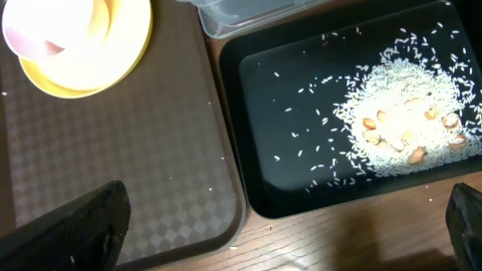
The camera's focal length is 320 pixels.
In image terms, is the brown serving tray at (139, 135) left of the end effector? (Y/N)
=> Y.
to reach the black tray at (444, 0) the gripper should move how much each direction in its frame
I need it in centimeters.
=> Right 16.9 centimeters; up 1.8 centimeters; forward 28.1 centimeters.
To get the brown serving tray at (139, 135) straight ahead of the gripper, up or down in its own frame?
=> Down.
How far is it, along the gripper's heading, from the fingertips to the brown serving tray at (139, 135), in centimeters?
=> ~24.9 centimeters.
